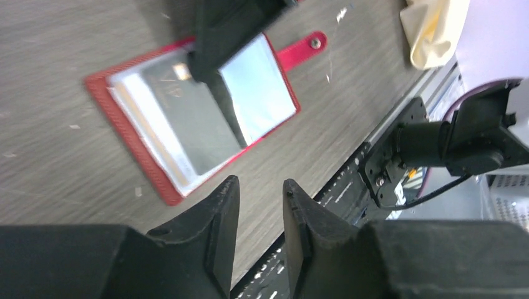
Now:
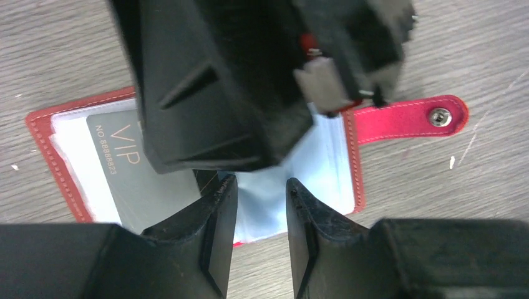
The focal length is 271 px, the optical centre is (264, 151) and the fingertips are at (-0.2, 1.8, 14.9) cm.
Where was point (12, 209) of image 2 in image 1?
[77, 165]
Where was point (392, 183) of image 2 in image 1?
[307, 95]
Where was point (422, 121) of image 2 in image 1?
[308, 49]
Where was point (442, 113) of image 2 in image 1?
[315, 40]
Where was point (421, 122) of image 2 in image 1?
[308, 49]
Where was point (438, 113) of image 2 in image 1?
[314, 40]
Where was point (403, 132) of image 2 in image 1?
[302, 59]
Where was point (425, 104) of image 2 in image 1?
[306, 41]
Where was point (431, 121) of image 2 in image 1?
[312, 46]
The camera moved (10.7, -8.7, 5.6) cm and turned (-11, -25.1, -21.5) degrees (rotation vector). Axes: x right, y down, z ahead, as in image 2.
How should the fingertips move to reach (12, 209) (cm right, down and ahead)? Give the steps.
Match in image 1: (77, 165)
Lens distortion: small
Without the rotation = (77, 165) rotated by (11, 25.1, 21.5) degrees = (229, 75)
Parallax in x = 229 - 12 = 217 px
Pixels from centre = 229 - 264 = -35 px
Depth = (focal length * move right - pixels from centre * move ahead) / parallax = (271 * 10.7 - (-35) * 5.6) / 217 = (2899.7 - (-196)) / 217 = 3095.7 / 217 = 14.3 cm
Right of the camera: about -13.5 cm
Down from the camera: about 3.1 cm
Offset = (right, down, depth) - fingertips = (-13.5, 3.1, 14.3) - (-0.2, 1.8, 14.9) = (-13.3, 1.3, -0.6) cm
Between the fingers? no
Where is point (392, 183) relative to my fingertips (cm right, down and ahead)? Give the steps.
Match in image 1: (307, 95)
Lens distortion: small
Without the rotation = (307, 95) rotated by (11, 25.1, 21.5) degrees = (489, 72)
Parallax in y = 72 - 183 = -111 px
Pixels from centre = 72 - 151 = -79 px
Depth = (focal length * move down - pixels from centre * move ahead) / parallax = (271 * (-8.7) - (-79) * 5.6) / (-111) = (-2357.7 - (-442.4)) / (-111) = -1915.3 / (-111) = 17.3 cm
Right of the camera = (x - centre x) * depth / focal length = (392 - 264) * 17.3 / 271 = 8.2 cm
Down from the camera = (y - centre y) * depth / focal length = (183 - 151) * 17.3 / 271 = 2.0 cm
Offset = (right, down, depth) - fingertips = (8.2, 2.0, 17.3) - (-0.2, 1.8, 14.9) = (8.4, 0.2, 2.4) cm
Between the fingers? no
